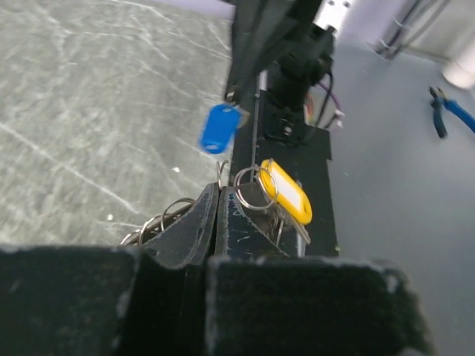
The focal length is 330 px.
If you measured the blue key tag with a tape, what would you get along its longest side? Reply in plain English.
Physically, the blue key tag is about 3.8 cm in length.
gripper aperture needed for the blue key tag? Reply in plain English.
In reality, the blue key tag is 2.0 cm wide.
How far is the blue key tag from me, looking through this camera? Reply in plain English.
The picture puts the blue key tag at a depth of 23.1 cm.
